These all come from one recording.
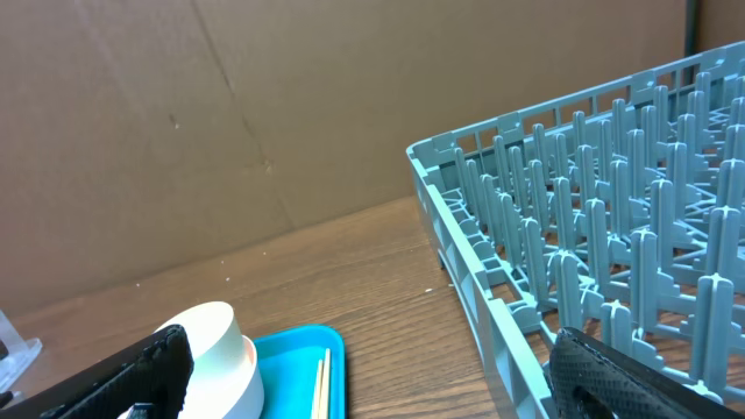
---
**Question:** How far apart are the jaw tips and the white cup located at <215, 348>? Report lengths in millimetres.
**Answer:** 235 millimeters from the fingertips.

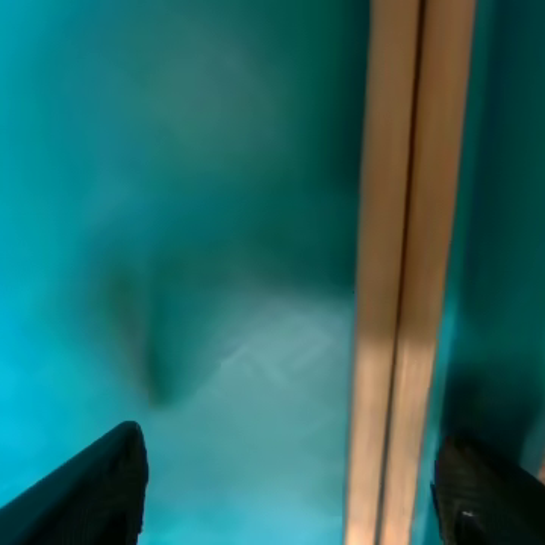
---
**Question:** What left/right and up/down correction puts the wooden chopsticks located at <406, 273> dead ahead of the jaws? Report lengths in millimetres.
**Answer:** Move 20 millimeters to the right and 37 millimeters up to align with the wooden chopsticks located at <406, 273>.

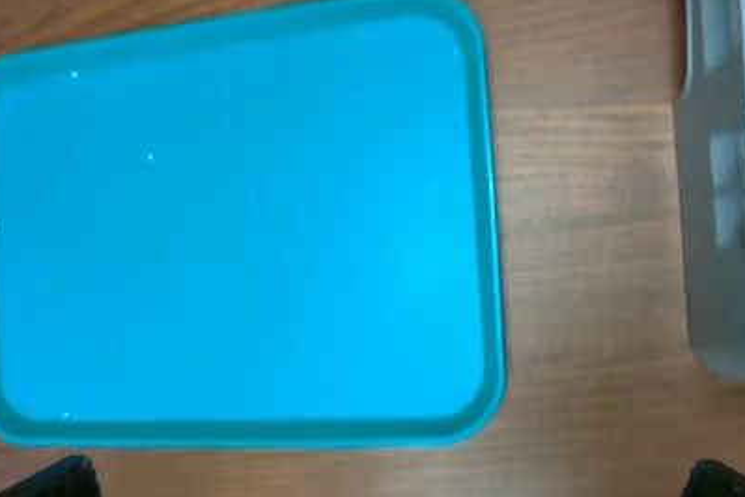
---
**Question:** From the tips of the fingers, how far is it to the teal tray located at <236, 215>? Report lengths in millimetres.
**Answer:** About 368 millimeters straight-line.

